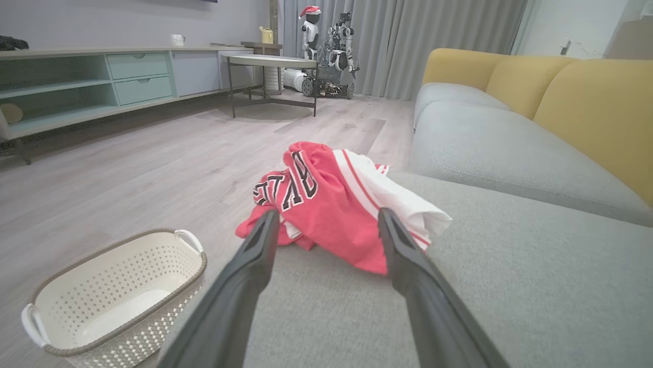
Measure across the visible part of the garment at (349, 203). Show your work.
Physical span ≈ 12.0 cm
Opposite edges: (336, 255), (362, 155)
Span in pixels = √((362 - 336)² + (255 - 155)²) = 103 px
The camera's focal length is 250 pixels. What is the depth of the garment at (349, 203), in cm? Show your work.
Distance = focal length × physical span / span in pixels = 250 × 12.0 / 103 = 29.1 cm
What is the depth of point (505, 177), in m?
0.62
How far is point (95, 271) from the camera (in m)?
0.55
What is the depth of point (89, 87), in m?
1.50
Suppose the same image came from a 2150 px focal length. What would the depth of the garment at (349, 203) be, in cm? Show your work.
Distance = focal length × physical span / span in pixels = 2150 × 12.0 / 103 = 250.5 cm
